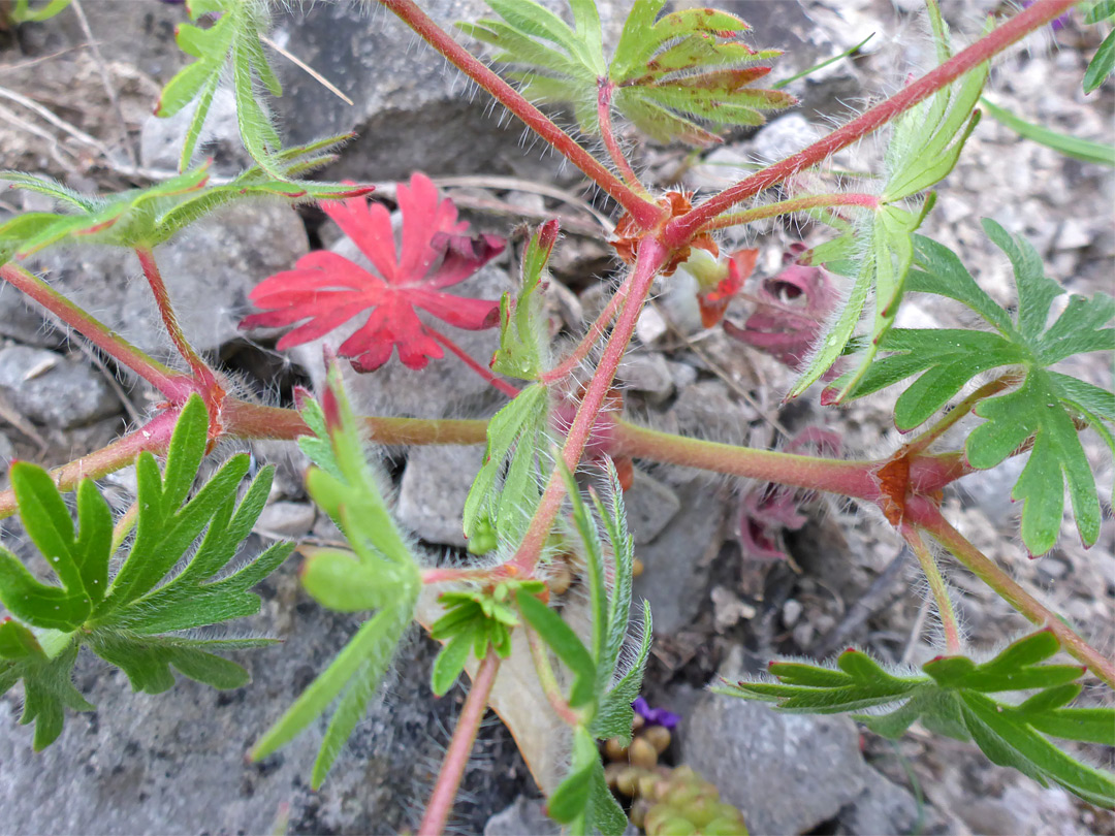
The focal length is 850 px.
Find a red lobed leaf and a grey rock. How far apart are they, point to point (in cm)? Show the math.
Red lobed leaf: at (382, 284), depth ≈ 11.6 cm
Grey rock: at (186, 275), depth ≈ 12.8 cm
Offset in the image plane ≈ 3.2 cm
Depth offset = 12.8 - 11.6 = 1.2 cm
Distance = √(offset in the image plane² + depth offset²) = √(3.2² + 1.2²) = 3.4 cm
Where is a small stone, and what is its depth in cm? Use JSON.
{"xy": [438, 490], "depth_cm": 12.5}
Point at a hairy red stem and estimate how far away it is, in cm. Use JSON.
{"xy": [611, 136], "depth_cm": 10.0}
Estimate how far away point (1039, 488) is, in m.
0.092
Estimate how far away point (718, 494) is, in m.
0.136
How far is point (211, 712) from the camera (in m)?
0.113
